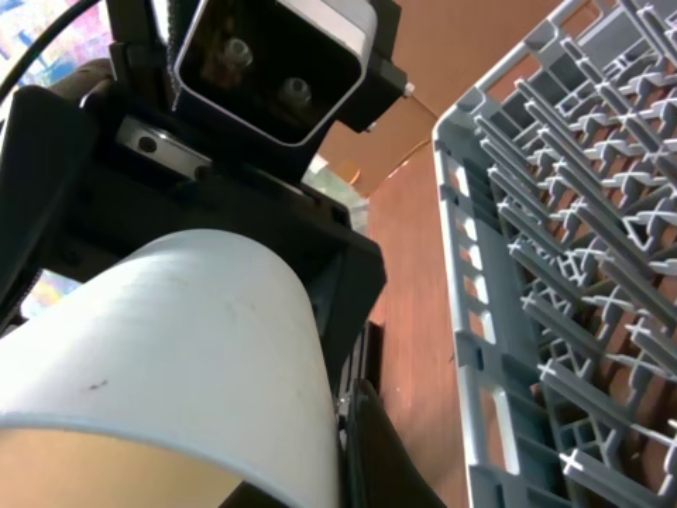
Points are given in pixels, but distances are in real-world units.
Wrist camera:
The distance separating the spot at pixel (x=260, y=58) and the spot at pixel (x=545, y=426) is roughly 32 centimetres.
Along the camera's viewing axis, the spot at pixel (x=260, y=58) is 12 centimetres out.
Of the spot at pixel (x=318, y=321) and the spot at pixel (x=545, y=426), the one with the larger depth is the spot at pixel (x=545, y=426).
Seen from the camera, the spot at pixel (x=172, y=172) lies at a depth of 15 centimetres.
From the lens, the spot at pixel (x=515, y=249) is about 34 centimetres away.
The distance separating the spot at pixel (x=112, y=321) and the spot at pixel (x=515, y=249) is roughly 32 centimetres.
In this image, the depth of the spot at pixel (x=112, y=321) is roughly 7 centimetres.
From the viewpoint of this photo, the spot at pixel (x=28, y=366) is 6 centimetres away.
